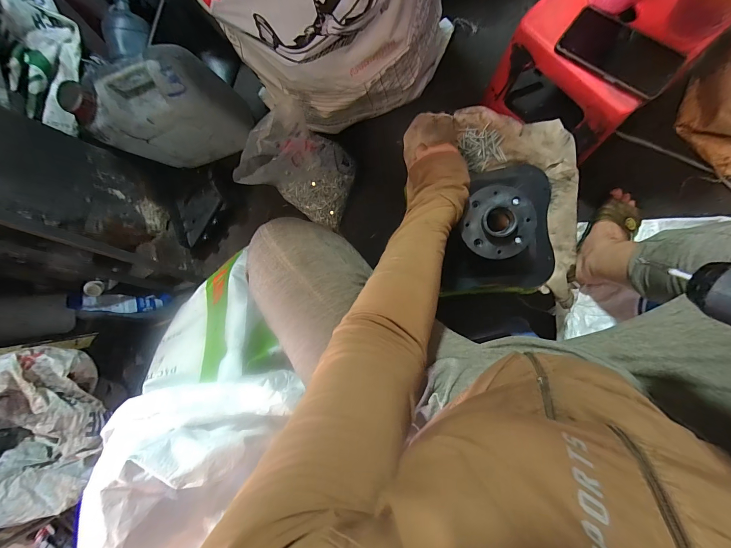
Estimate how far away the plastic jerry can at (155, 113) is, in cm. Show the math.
Edge pixels: (60, 84), (244, 145)
Real size ≈ 41.8 cm
Size in the image = √((244 − 60)² + (145 − 84)²) = 194 px
Focal length ≈ 320 px
Depth = focal length × real size / size in the image = 320 × 41.8 / 194 = 68.9 cm
